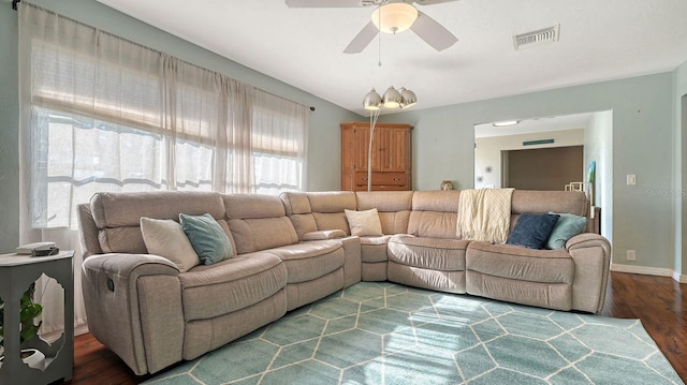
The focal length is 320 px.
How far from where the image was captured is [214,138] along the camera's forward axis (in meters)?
3.15

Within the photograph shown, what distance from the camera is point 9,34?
6.47ft

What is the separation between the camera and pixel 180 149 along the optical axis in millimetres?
2871

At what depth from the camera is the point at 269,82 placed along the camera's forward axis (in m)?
3.87

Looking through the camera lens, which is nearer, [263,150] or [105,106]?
[105,106]

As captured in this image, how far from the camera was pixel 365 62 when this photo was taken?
3.43 meters

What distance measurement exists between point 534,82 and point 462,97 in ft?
3.09

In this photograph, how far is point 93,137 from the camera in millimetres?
2293

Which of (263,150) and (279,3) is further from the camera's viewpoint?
(263,150)

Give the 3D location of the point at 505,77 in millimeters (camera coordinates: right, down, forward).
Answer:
(1974, -1403, 3869)

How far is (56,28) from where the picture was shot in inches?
83.5

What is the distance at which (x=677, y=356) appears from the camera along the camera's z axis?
6.11ft

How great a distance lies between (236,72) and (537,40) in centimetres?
297

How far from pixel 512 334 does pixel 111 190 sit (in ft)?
10.1

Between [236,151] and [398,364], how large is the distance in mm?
2571

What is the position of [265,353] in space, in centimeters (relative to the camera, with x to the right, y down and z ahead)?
(-46, 96, 189)

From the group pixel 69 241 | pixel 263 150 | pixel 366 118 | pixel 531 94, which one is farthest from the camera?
pixel 366 118

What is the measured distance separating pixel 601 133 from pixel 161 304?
5.87 m

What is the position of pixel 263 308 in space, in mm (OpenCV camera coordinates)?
(-548, 794, 2170)

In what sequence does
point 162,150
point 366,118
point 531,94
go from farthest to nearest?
point 366,118
point 531,94
point 162,150

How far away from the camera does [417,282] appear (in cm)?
319

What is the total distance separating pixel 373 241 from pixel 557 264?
168 centimetres

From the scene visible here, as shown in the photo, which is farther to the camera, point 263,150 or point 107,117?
point 263,150
